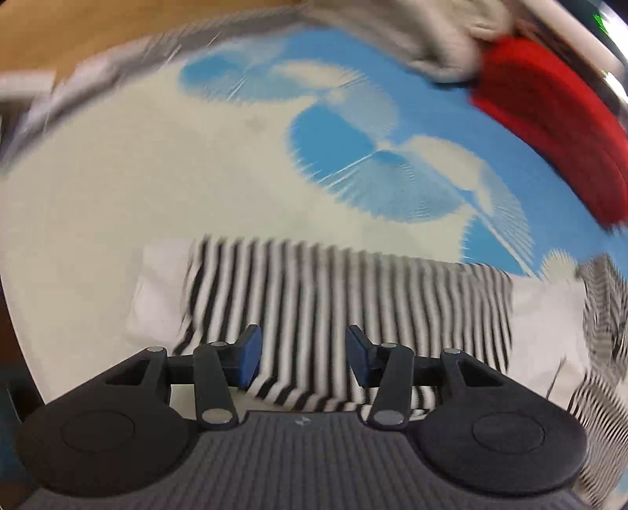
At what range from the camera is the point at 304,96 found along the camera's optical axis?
1.494 ft

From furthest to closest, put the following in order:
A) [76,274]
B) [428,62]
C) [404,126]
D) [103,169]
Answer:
1. [428,62]
2. [404,126]
3. [103,169]
4. [76,274]

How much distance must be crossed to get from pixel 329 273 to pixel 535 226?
1.305ft

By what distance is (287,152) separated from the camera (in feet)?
1.250

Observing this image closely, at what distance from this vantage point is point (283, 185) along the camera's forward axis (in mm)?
352

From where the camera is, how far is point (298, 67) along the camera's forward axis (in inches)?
20.11

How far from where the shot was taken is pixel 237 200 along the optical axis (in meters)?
0.334

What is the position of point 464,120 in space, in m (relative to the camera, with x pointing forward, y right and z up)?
(0.514, 0.345, 0.305)

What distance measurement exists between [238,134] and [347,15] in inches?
24.37

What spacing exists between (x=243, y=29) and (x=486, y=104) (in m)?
0.676

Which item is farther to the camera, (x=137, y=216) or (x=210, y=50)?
(x=210, y=50)

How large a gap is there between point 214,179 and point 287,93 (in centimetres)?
23.8

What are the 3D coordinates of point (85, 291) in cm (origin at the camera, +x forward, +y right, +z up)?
(25.2, -23.9, -3.3)

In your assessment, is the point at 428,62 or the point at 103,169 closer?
the point at 103,169

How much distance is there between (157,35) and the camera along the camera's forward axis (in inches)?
21.91

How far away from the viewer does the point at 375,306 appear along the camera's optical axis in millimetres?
290

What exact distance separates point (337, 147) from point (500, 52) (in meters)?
0.544

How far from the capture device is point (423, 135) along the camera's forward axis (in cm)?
45.3

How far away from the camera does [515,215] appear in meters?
0.399

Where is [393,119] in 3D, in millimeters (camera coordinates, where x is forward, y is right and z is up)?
(460, 156, 251)

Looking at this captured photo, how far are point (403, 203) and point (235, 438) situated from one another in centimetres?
36.2

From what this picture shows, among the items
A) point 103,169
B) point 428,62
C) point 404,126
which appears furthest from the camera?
point 428,62
